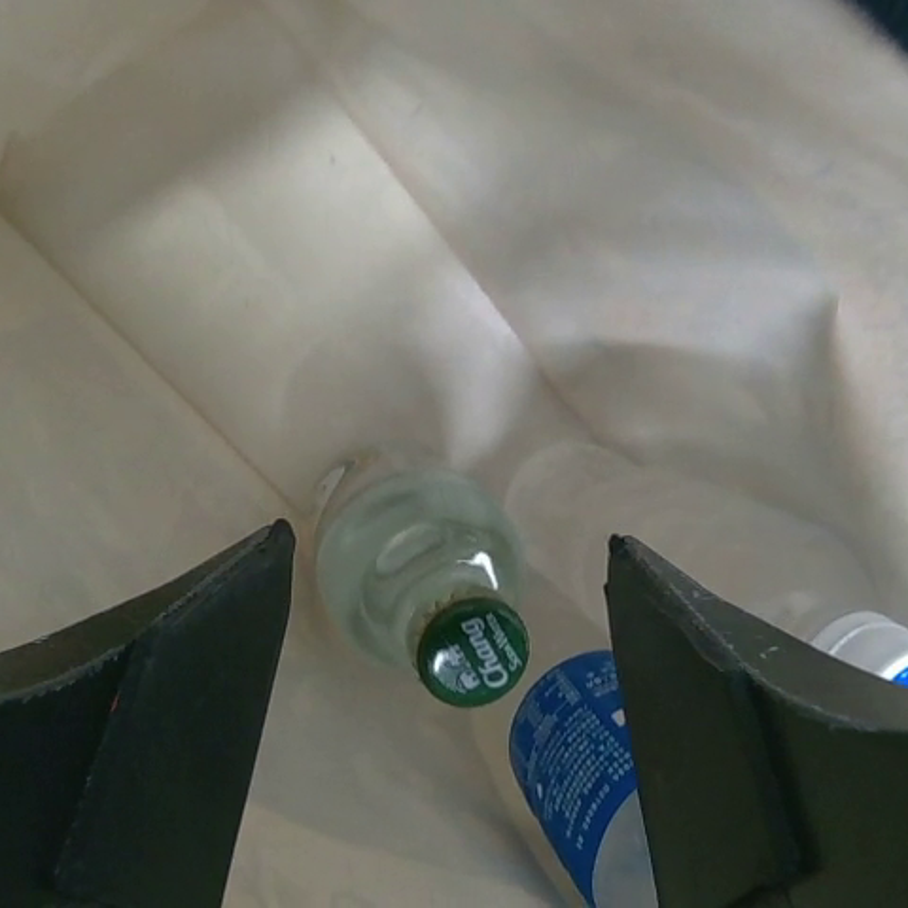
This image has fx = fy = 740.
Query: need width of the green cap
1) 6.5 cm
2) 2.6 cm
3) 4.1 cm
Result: 2
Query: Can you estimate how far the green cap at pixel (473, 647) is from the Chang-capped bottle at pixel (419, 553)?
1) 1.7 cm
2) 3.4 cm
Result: 2
